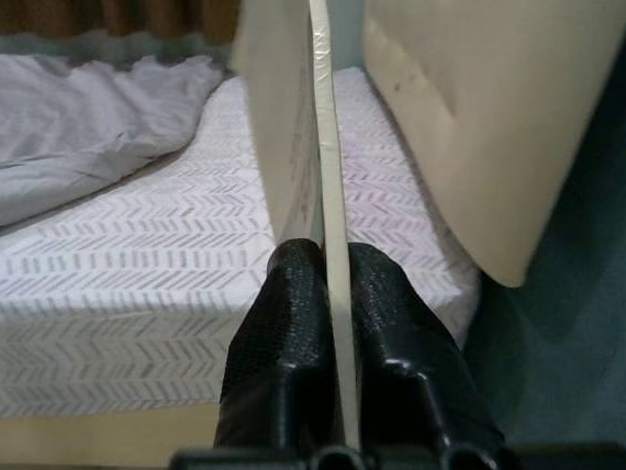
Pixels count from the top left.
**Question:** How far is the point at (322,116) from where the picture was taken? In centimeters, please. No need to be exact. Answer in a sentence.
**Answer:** The depth of the point at (322,116) is 8 cm.

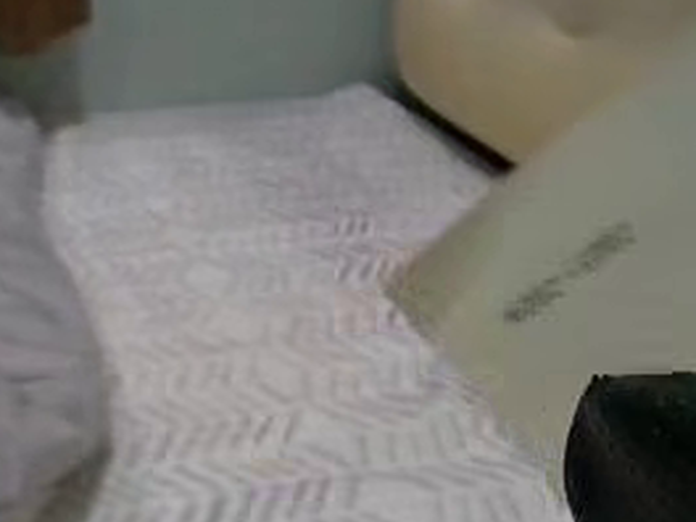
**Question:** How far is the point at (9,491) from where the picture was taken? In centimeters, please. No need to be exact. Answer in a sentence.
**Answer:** The depth of the point at (9,491) is 47 cm.

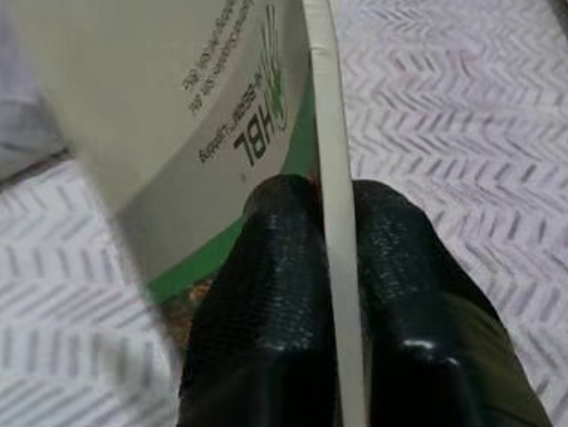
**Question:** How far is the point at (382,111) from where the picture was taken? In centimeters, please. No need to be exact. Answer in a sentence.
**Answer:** The depth of the point at (382,111) is 57 cm.

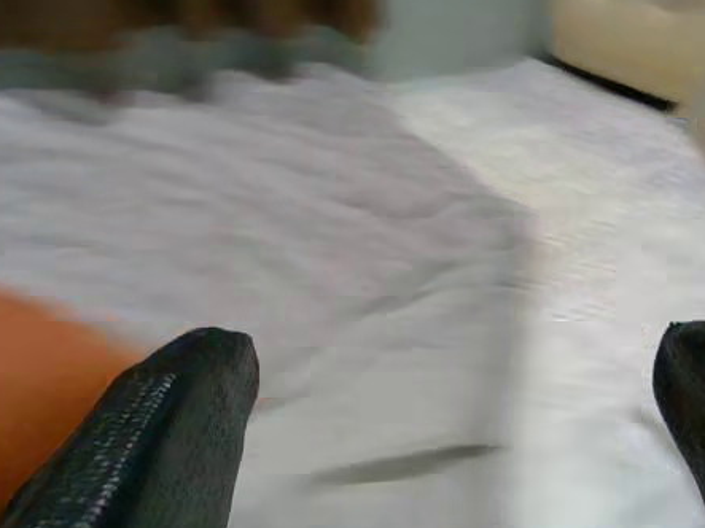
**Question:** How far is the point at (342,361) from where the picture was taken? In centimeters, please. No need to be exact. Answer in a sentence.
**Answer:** The depth of the point at (342,361) is 44 cm.

